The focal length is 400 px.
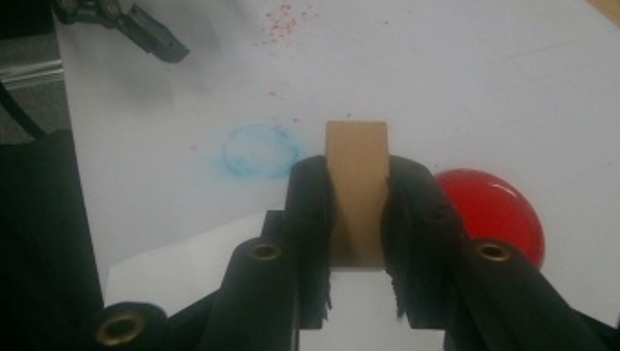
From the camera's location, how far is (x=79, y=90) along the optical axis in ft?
0.900

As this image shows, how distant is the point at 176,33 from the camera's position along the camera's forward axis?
314 millimetres

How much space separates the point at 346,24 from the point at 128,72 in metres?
0.179

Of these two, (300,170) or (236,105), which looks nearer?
(300,170)

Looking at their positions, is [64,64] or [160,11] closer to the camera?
[64,64]

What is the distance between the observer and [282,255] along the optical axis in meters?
0.070

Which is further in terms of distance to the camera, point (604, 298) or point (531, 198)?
point (531, 198)

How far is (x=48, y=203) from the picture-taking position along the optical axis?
0.939ft

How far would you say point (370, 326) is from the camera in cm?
20.5

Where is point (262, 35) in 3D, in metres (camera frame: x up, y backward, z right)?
(0.113, -0.324, -0.038)

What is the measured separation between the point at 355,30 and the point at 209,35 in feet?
0.400

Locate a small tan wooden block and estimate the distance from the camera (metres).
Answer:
(357, 187), 0.096 metres

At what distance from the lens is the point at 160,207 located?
23.2 centimetres

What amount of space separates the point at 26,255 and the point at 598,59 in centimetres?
48.7

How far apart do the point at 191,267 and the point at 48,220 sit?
13.5cm

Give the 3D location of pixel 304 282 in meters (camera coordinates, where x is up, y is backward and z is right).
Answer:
(-0.021, -0.077, -0.001)

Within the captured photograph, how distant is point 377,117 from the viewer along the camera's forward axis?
0.287m

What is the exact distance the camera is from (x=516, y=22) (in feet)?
1.227
